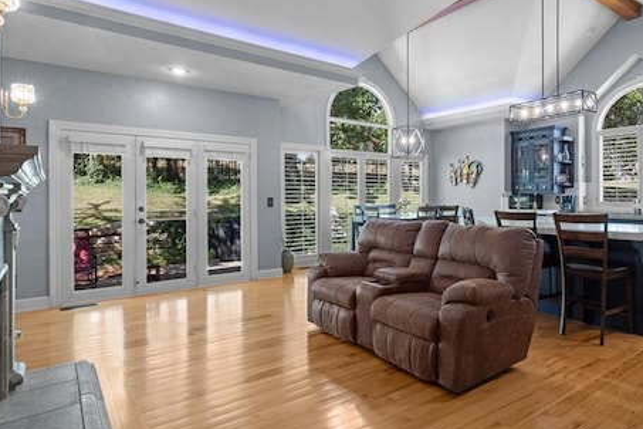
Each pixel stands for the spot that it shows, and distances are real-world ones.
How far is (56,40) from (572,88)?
7.58 meters

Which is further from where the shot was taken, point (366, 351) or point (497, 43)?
point (497, 43)

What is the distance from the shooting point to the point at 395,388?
9.43 ft

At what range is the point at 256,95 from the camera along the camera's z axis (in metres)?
6.76

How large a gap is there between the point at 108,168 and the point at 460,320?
4859 millimetres

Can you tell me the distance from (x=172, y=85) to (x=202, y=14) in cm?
158

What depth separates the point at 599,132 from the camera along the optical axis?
7.06 metres

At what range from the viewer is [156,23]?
178 inches

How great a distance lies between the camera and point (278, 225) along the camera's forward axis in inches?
284

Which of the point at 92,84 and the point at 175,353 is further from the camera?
the point at 92,84

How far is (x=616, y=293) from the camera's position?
381 centimetres

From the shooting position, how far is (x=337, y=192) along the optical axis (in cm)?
826

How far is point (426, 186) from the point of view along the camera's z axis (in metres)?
9.60

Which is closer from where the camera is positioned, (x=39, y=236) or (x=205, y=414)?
(x=205, y=414)

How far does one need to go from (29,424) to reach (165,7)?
3.79 meters

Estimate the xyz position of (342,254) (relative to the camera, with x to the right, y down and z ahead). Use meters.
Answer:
(0.22, 0.39, 4.31)

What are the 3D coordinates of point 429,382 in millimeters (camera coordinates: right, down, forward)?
(727, 1124, 2919)

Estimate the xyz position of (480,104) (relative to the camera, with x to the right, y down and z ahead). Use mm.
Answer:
(3076, -2125, 8200)

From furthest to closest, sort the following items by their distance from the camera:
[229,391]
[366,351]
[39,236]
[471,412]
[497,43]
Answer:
[497,43], [39,236], [366,351], [229,391], [471,412]

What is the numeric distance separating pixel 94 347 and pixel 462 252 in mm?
3166

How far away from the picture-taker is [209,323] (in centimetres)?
462

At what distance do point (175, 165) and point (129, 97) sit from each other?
1.00m

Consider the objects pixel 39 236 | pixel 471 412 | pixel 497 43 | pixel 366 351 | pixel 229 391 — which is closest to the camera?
pixel 471 412
